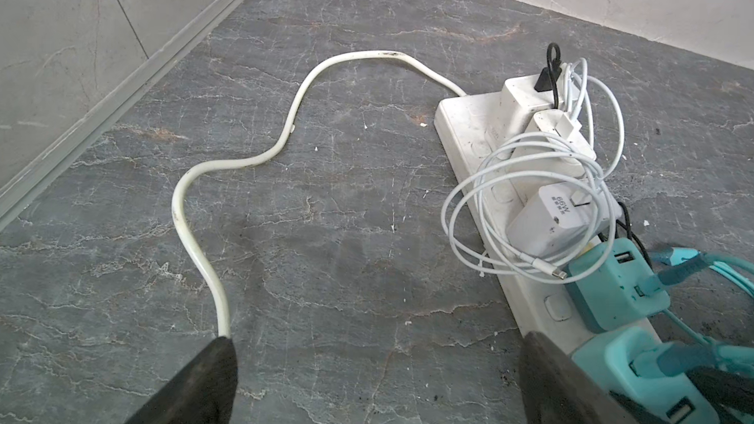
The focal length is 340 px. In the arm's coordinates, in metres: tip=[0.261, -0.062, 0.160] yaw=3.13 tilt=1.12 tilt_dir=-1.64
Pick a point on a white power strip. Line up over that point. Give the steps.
White power strip: at (541, 305)
Going straight down, the gripper lands at: (350, 408)
Error right in the image ~ 0.123 m
Error up in the image ~ 0.050 m
Image right, in the arm's axes = (cos(yaw), sin(yaw)) = (cos(3.13), sin(3.13)) = (-1.000, 0.012)
Image up, in the arm's axes = (-sin(yaw), cos(yaw)) = (-0.012, -1.000)
Move = error right * image right + error up * image up = 0.123 * (-1.000, 0.012) + 0.050 * (-0.012, -1.000) = (-0.124, -0.049) m
Goal = tip + move = (0.261, -0.062) + (-0.124, -0.049) = (0.137, -0.111) m
Distance to move = sqrt((-0.124)**2 + (-0.049)**2) = 0.133 m
Already lined up (within 0.02 m)? 0.133 >= 0.02, so no
